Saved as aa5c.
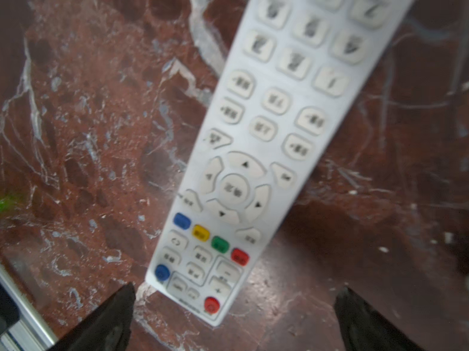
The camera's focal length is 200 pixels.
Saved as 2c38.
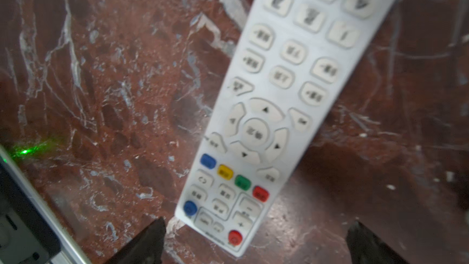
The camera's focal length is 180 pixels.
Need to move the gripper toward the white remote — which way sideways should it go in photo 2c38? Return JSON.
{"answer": "right"}
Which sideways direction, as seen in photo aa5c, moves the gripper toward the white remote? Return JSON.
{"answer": "right"}
